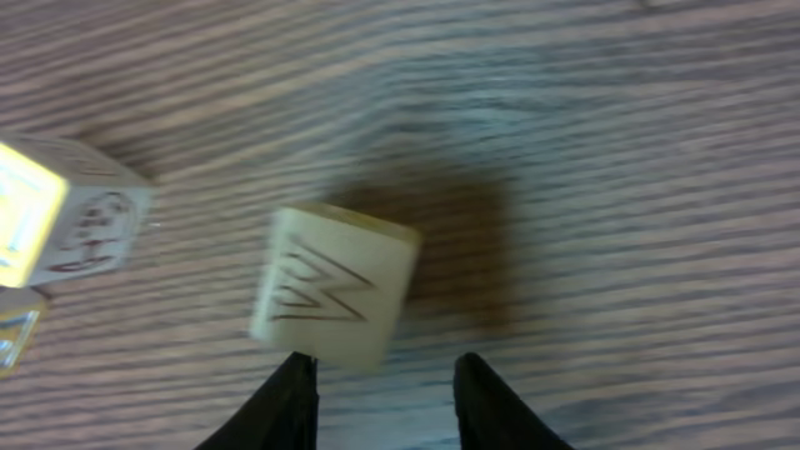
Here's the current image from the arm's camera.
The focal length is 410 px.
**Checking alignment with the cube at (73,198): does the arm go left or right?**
left

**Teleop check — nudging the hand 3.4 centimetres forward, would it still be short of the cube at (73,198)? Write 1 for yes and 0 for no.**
0

